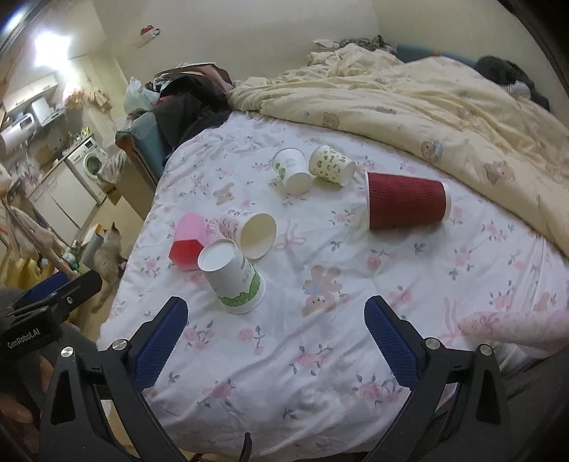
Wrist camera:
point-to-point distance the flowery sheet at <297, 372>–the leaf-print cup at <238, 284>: 12.4 centimeters
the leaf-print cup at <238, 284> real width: 5.6 centimeters
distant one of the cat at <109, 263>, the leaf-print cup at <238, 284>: the cat
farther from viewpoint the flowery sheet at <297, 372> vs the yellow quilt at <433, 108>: the yellow quilt
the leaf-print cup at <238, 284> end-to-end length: 10.0 centimeters
